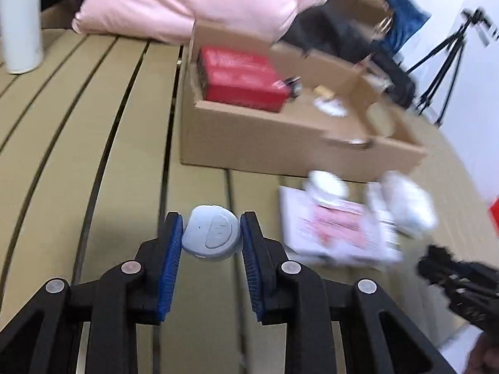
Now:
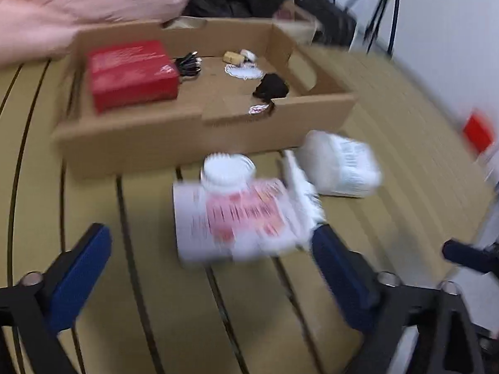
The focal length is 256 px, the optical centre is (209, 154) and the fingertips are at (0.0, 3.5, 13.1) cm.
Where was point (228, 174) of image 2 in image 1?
[332, 189]
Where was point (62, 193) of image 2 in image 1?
[166, 168]
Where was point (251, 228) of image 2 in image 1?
[344, 237]
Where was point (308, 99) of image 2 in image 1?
[394, 143]
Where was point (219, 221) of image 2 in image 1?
[321, 225]
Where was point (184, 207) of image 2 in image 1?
[293, 207]
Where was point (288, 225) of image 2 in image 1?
[369, 242]
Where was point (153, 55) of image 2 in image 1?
[265, 68]
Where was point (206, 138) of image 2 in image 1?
[315, 154]
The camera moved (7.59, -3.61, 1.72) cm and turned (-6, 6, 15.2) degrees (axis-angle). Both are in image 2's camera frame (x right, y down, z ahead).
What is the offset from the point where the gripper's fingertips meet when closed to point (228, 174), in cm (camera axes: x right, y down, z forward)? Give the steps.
In image 1: (332, 189)
Lens distortion: too large to triangulate
Estimated depth ≈ 21.4 cm
Right of the camera = (x − centre x) × depth / focal length = (228 − 209) × 21.4 / 256 = 1.6 cm
Down from the camera = (y − centre y) × depth / focal length = (174 − 154) × 21.4 / 256 = 1.7 cm
Offset = (right, down, depth) − fingertips = (1.6, 1.7, 21.4) − (0.0, 3.5, 13.1) = (1.6, -1.8, 8.3) cm
Would closing now pinch that exact spot? no
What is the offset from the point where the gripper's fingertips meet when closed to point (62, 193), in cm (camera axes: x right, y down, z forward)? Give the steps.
In image 1: (166, 168)
Lens distortion: too large to triangulate
Estimated depth ≈ 20.9 cm
Right of the camera ≈ -13.8 cm
Down from the camera ≈ 3.7 cm
Offset = (right, down, depth) − fingertips = (-13.8, 3.7, 20.9) − (0.0, 3.5, 13.1) = (-13.8, 0.2, 7.8) cm
Would closing now pinch that exact spot? no
